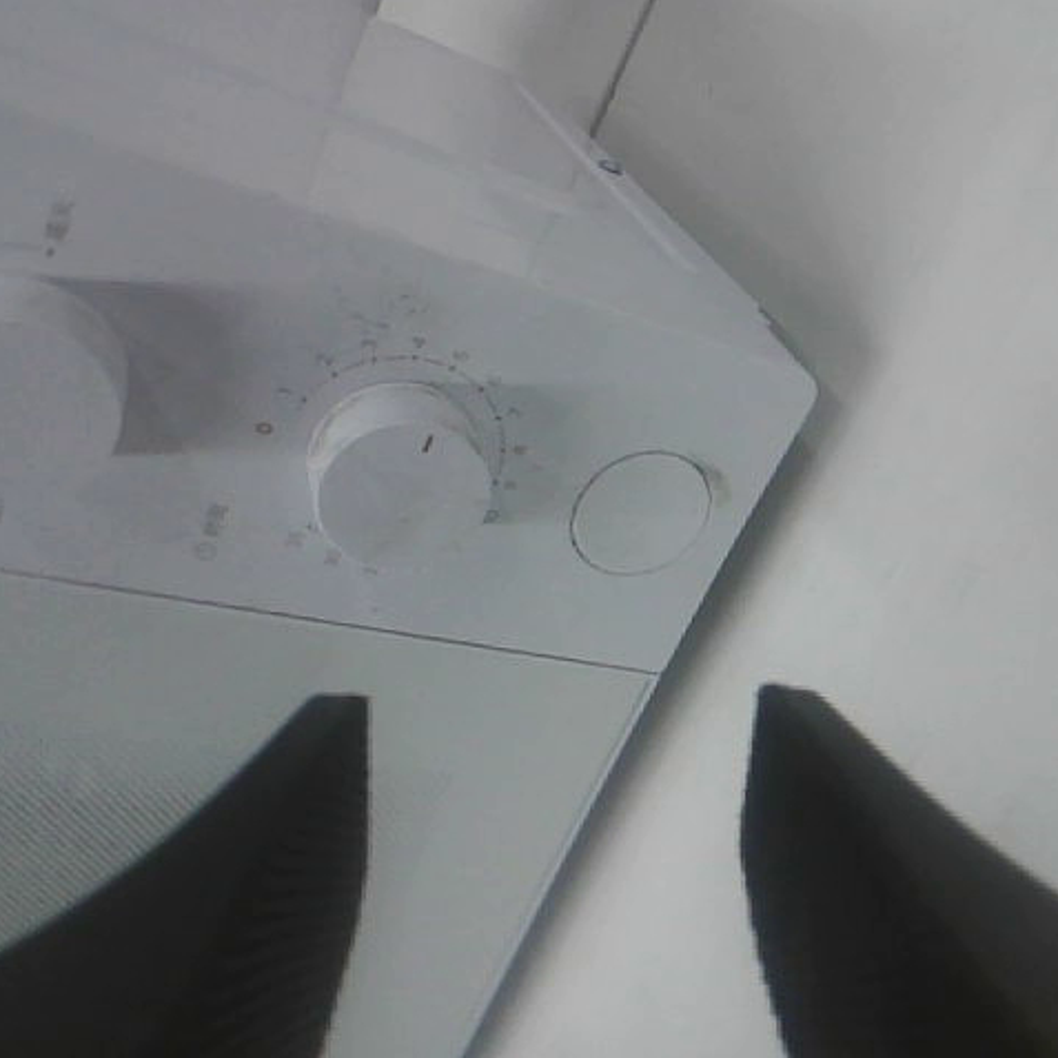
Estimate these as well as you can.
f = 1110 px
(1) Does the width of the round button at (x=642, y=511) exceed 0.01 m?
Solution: yes
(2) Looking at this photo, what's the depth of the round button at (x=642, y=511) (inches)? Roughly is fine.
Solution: I'd estimate 10 in.
